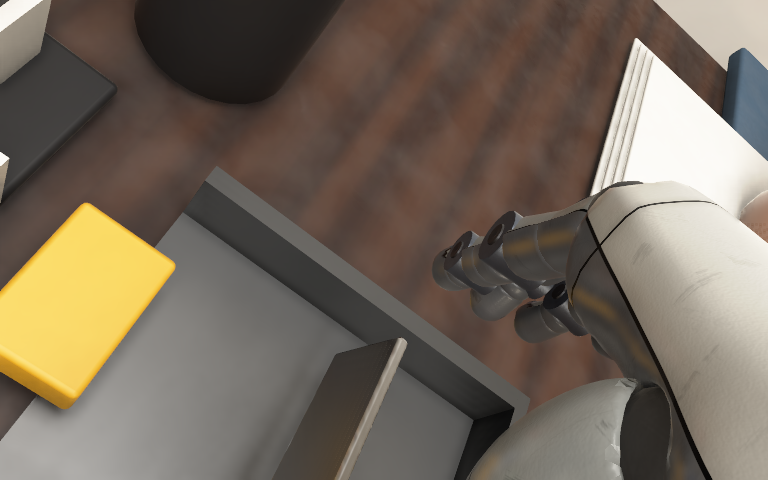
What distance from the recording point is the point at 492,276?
0.617ft

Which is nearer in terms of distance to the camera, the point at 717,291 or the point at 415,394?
the point at 717,291

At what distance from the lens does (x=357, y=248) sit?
0.421 metres

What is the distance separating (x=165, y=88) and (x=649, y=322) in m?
0.350

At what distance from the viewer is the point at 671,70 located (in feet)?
2.209

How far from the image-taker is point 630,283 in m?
0.110

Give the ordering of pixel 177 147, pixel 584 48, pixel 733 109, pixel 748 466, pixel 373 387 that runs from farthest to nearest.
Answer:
pixel 733 109 > pixel 584 48 > pixel 177 147 > pixel 373 387 > pixel 748 466

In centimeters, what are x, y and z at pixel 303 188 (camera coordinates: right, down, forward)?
(-4.9, -3.1, 41.7)

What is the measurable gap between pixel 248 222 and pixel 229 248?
30mm

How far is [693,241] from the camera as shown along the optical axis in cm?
10.9

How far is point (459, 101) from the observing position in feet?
1.723

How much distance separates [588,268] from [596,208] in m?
0.016

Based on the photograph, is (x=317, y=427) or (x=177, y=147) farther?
(x=177, y=147)

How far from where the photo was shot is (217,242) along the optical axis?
364 millimetres

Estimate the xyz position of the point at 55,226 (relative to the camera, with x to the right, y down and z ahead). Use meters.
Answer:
(-0.158, -0.007, 0.332)

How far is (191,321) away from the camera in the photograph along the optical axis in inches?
13.39

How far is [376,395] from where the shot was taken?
11.26 inches

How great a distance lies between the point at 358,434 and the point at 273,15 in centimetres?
20.7

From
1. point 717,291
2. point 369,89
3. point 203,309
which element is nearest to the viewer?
point 717,291

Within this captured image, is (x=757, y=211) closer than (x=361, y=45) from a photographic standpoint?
No

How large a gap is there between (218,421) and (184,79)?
0.192m

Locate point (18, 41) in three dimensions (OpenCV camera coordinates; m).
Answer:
(-0.168, -0.091, 0.317)

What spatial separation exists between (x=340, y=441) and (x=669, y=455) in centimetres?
20.8
